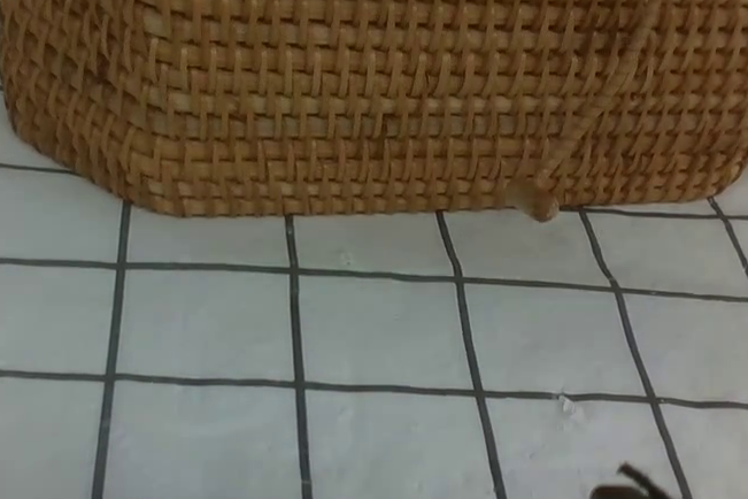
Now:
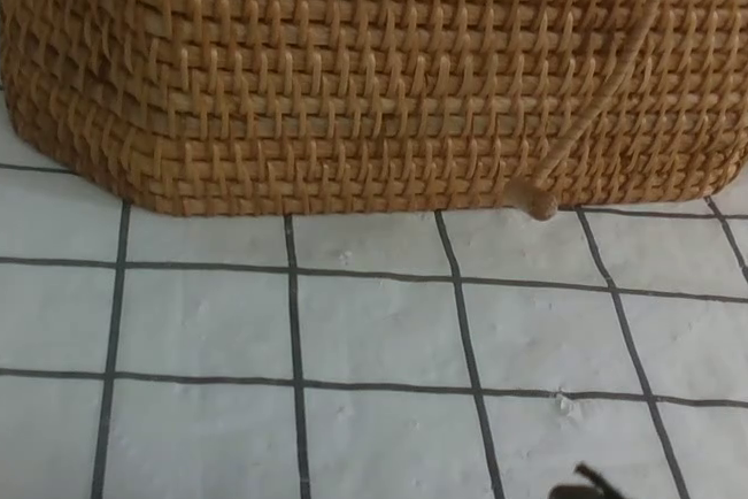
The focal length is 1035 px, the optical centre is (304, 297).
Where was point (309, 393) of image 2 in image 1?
[310, 395]
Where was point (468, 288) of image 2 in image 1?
[470, 288]
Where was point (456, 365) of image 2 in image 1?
[458, 366]
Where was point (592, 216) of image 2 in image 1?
[594, 217]
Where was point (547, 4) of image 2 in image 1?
[548, 3]
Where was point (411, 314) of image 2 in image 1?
[414, 315]
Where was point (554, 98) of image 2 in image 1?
[555, 98]
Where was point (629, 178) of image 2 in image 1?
[630, 179]
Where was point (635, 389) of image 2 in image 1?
[638, 390]
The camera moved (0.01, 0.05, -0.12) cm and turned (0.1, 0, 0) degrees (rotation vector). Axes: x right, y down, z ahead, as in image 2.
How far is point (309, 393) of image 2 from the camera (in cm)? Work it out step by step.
In image 1: (310, 395)
Lens distortion: small
Without the rotation = (310, 395) rotated by (-0.1, 0, 0) degrees = (310, 397)
Disparity in y = 397 - 393 = 4 px, too small to triangulate
Depth ≈ 26.1 cm
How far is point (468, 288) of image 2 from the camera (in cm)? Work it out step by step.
In image 1: (470, 288)
Lens distortion: small
Without the rotation = (470, 288) rotated by (-0.1, 0, 0) degrees = (470, 290)
Disparity in x = 470 - 468 = 2 px, too small to triangulate
Depth ≈ 29.6 cm
